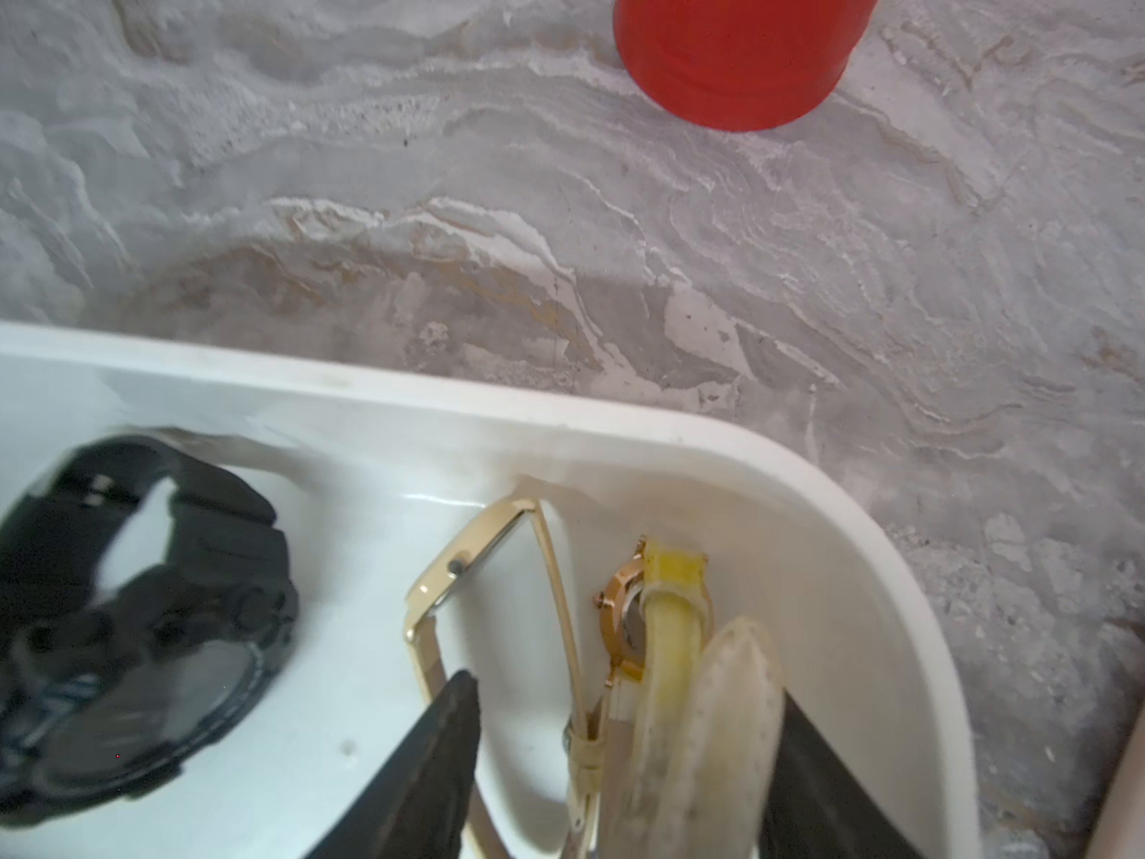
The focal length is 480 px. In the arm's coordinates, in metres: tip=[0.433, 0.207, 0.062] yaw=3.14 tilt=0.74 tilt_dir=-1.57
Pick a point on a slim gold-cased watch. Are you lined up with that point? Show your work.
Slim gold-cased watch: pixel (475, 540)
Spot straight below the gripper: (618, 667)
Offset right in the image ≈ -0.037 m
Offset up in the image ≈ 0.030 m
Image right, in the arm's axes = (cos(yaw), sin(yaw)) = (cos(3.14), sin(3.14)) = (-1.000, 0.002)
Image up, in the arm's axes = (-sin(yaw), cos(yaw)) = (-0.002, -1.000)
Move = offset right × image right + offset up × image up = -0.037 × (-1.000, 0.002) + 0.030 × (-0.002, -1.000) = (0.037, -0.030) m
Goal = tip + move = (0.433, 0.207) + (0.037, -0.030) = (0.470, 0.177) m
Distance to move = √(0.037² + (-0.030)²) = 0.048 m
Lined up (within 0.02 m)? 0.048 ≥ 0.02, so no
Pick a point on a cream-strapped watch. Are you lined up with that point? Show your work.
Cream-strapped watch: pixel (698, 706)
Spot straight below the gripper: (618, 667)
Offset right in the image ≈ 0.011 m
Offset up in the image ≈ 0.006 m (measured in the arm's xy plane; from this camera angle, the point appears below the landing spot)
Image right, in the arm's axes = (cos(yaw), sin(yaw)) = (cos(3.14), sin(3.14)) = (-1.000, 0.002)
Image up, in the arm's axes = (-sin(yaw), cos(yaw)) = (-0.002, -1.000)
Move = offset right × image right + offset up × image up = 0.011 × (-1.000, 0.002) + 0.006 × (-0.002, -1.000) = (-0.011, -0.006) m
Goal = tip + move = (0.433, 0.207) + (-0.011, -0.006) = (0.422, 0.201) m
Distance to move = √((-0.011)² + (-0.006)²) = 0.013 m
Lined up (within 0.02 m)? 0.013 < 0.02, so yes
